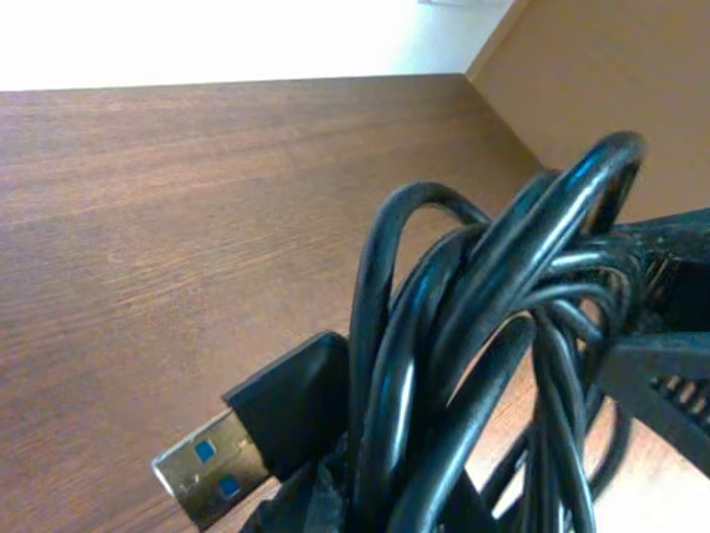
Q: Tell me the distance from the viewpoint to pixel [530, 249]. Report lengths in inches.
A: 3.5 inches
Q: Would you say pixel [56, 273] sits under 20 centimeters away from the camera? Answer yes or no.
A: no
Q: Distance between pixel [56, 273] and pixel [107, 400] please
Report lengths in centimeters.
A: 11.1 centimeters
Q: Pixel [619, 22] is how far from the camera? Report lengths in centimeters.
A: 69.8 centimeters
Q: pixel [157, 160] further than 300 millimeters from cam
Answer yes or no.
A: yes
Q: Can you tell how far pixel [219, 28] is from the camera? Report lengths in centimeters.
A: 53.1 centimeters
